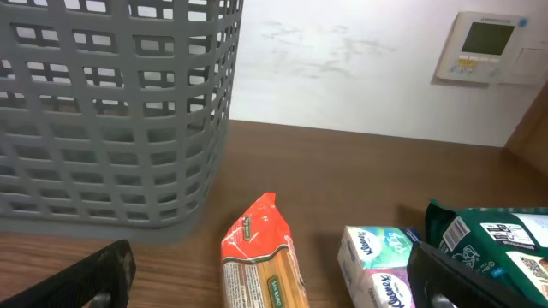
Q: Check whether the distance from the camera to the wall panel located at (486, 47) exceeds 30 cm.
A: Yep.
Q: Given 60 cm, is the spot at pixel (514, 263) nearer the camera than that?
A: Yep.
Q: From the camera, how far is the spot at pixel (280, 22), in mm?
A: The spot at pixel (280, 22) is at a depth of 526 mm.
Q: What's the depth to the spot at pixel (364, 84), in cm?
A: The camera is separated from the spot at pixel (364, 84) by 58.1 cm.
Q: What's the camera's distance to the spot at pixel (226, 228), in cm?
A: The spot at pixel (226, 228) has a depth from the camera of 33.0 cm.
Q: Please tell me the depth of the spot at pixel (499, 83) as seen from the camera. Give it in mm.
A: The spot at pixel (499, 83) sits 571 mm from the camera.
